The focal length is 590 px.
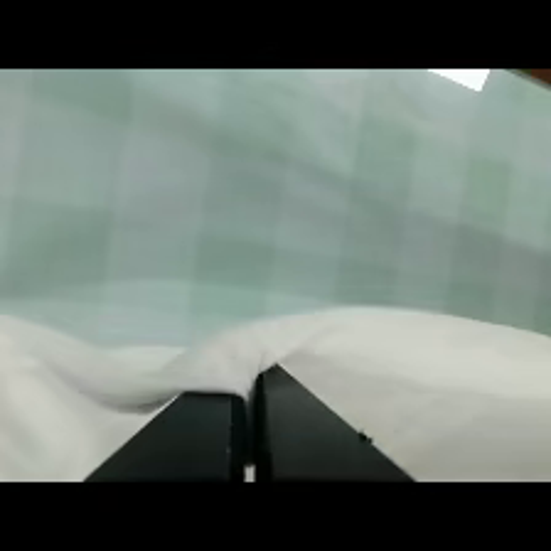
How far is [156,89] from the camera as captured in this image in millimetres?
252

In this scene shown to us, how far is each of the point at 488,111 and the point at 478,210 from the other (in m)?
0.059

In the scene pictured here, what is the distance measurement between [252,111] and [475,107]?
0.150 meters

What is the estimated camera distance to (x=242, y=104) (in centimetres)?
27.1

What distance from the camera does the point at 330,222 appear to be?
295 millimetres

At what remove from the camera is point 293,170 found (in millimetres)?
286

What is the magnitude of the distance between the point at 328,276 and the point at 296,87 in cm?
9.4

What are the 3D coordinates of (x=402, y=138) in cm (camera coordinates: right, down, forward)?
(7.8, -7.9, 31.8)

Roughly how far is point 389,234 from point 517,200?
10.6cm

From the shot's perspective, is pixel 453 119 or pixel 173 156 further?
pixel 453 119

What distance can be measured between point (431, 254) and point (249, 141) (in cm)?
12.5

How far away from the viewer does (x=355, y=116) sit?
0.992 ft

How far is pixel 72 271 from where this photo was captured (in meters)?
0.238

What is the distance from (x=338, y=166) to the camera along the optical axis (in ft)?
0.978

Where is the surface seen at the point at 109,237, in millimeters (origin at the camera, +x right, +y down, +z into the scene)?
(-61, -20, 246)

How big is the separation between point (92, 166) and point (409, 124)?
174 millimetres

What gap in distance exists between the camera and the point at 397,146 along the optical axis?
0.316m

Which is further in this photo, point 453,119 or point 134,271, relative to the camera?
point 453,119

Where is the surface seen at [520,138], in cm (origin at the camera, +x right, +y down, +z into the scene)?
(16.2, -9.0, 36.3)

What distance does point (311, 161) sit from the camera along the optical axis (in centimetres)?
29.0
